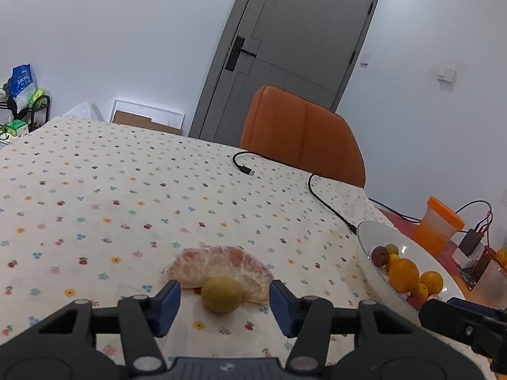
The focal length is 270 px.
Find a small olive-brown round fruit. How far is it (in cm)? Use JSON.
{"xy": [379, 257], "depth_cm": 30.1}
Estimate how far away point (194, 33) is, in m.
1.29
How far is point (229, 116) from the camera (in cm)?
160.6
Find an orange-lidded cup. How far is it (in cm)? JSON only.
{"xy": [441, 223], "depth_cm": 40.6}
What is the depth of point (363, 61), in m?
1.35
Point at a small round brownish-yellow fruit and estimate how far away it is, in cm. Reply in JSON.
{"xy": [222, 294], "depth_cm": 17.0}
